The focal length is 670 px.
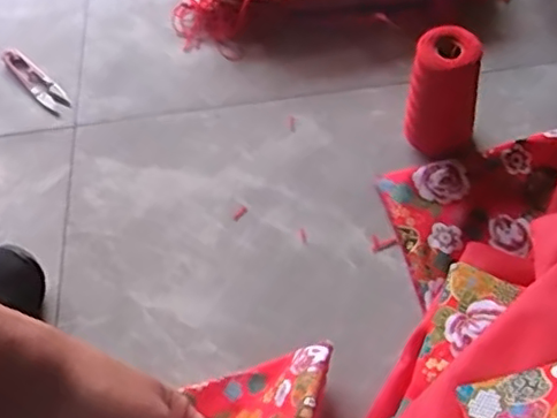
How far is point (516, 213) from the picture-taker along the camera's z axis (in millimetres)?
561

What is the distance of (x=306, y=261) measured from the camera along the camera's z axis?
565 millimetres

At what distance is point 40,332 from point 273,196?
29.3cm

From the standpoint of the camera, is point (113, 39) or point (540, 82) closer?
point (540, 82)

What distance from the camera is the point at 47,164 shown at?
0.641 metres

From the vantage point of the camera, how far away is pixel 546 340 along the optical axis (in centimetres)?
41.7

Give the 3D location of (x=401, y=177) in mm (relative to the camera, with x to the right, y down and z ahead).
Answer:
(107, -27, 581)

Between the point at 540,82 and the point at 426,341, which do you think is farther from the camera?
the point at 540,82

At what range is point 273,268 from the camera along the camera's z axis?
56.4 cm

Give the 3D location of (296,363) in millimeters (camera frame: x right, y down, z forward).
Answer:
(13, 110, 487)

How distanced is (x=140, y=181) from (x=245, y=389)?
222 millimetres

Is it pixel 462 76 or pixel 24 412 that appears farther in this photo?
pixel 462 76

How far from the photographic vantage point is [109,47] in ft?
2.318

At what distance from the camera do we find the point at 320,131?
625 millimetres

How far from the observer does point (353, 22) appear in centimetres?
66.0

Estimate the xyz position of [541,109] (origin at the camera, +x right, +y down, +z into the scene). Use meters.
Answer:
(0.249, -0.093, 0.619)

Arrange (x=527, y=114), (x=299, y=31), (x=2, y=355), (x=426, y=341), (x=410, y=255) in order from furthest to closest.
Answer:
(x=299, y=31) > (x=527, y=114) > (x=410, y=255) > (x=426, y=341) > (x=2, y=355)

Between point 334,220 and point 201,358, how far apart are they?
0.157m

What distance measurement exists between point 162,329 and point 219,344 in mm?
49

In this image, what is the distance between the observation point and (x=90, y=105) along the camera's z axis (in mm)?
669

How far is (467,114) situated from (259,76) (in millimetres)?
224

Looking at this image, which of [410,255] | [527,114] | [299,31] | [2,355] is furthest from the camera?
[299,31]

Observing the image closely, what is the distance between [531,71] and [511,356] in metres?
0.325
